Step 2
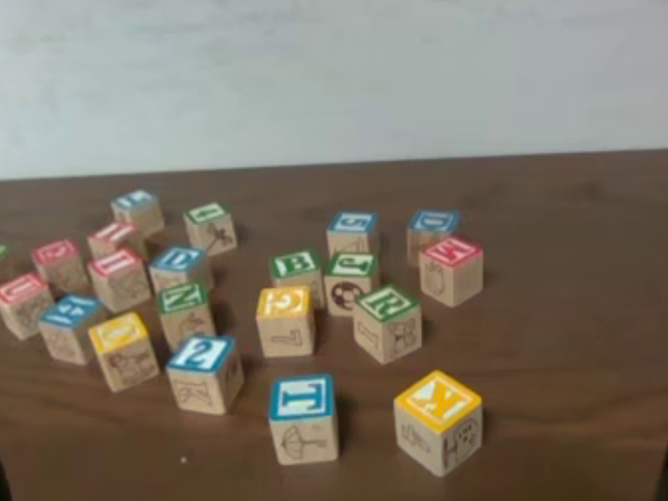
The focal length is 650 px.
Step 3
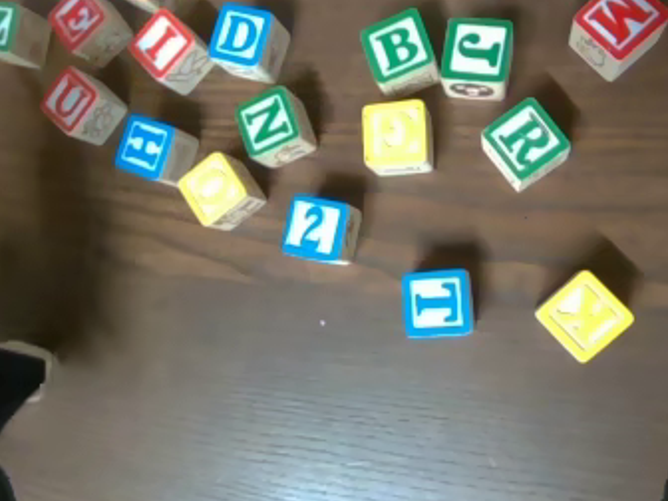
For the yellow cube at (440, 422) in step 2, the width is 2 in.
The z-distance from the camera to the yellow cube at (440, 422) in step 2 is 11 in.
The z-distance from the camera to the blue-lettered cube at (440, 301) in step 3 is 12 in.
